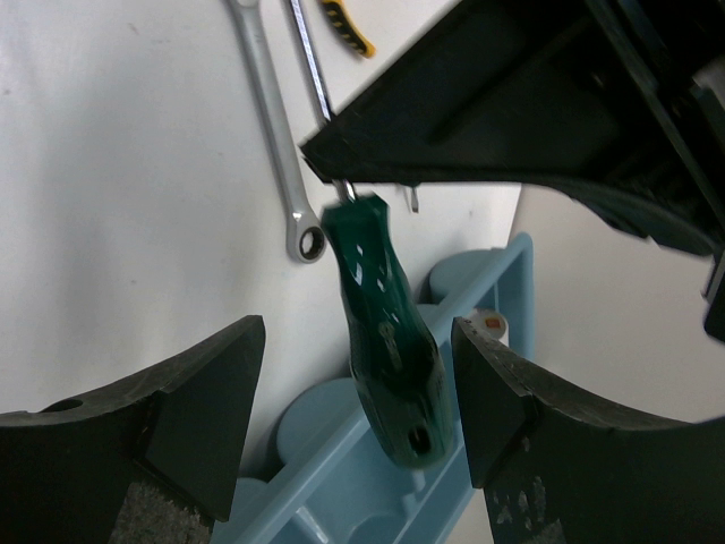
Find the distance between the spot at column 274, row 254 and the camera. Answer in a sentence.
Measured from the camera, the spot at column 274, row 254 is 14.0 inches away.
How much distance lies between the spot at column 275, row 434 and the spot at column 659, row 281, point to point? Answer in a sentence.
The segment joining the spot at column 275, row 434 and the spot at column 659, row 281 has a length of 20.5 inches.
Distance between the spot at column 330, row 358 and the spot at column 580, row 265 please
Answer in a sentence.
A string stretched from the spot at column 330, row 358 to the spot at column 580, row 265 would measure 16.5 inches.
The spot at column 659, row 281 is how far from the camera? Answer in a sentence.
The camera sees the spot at column 659, row 281 at a depth of 23.0 inches.
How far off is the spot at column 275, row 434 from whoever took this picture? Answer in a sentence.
The distance from the camera to the spot at column 275, row 434 is 15.8 inches.
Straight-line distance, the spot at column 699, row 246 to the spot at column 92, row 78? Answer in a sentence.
The segment joining the spot at column 699, row 246 and the spot at column 92, row 78 has a length of 11.2 inches.
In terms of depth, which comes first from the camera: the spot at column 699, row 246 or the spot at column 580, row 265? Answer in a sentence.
Of the spot at column 699, row 246 and the spot at column 580, row 265, the one in front from the camera's view is the spot at column 699, row 246.
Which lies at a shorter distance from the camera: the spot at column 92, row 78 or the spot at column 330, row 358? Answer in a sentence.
Comparing the spot at column 92, row 78 and the spot at column 330, row 358, the smaller distance from the camera belongs to the spot at column 92, row 78.
